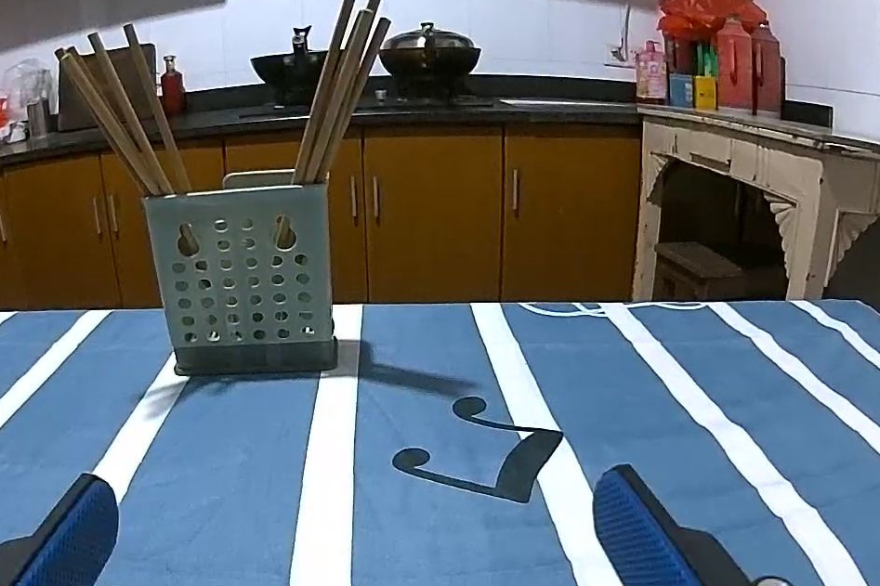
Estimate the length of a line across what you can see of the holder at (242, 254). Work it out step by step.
Physical size ≈ 13.1 cm
Edges: (158, 279), (329, 268)
Size in pixels = √((329 - 158)² + (279 - 268)²) = 171 px
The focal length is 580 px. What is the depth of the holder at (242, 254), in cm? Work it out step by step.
Depth = focal length · physical size / size in pixels = 580 · 13.1 / 171 = 44.4 cm
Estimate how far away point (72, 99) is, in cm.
196.7
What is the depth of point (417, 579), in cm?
24.7
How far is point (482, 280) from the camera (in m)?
1.644
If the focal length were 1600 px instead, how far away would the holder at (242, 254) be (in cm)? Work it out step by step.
Depth = focal length · physical size / size in pixels = 1600 · 13.1 / 171 = 122.6 cm
